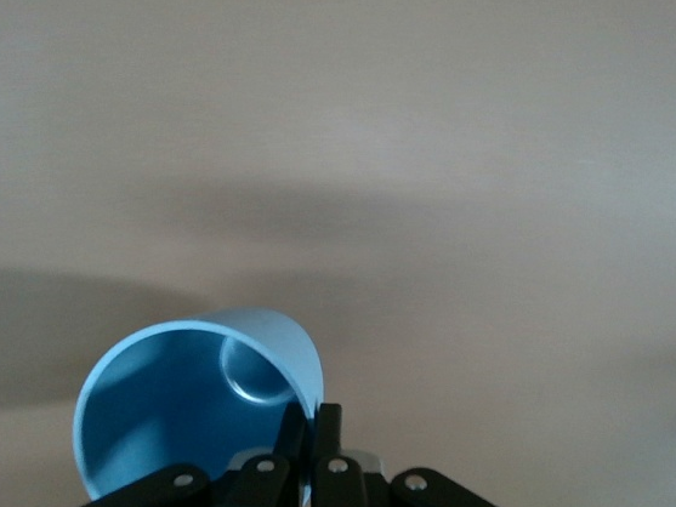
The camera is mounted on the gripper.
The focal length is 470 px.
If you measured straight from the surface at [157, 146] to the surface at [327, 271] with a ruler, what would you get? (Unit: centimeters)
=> 13
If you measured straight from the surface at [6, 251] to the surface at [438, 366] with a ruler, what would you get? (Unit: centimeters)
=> 31
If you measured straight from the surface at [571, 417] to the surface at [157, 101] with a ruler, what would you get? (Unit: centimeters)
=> 48
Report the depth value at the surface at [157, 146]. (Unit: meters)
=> 0.26
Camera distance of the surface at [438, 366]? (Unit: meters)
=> 0.38
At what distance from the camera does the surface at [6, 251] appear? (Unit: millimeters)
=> 243
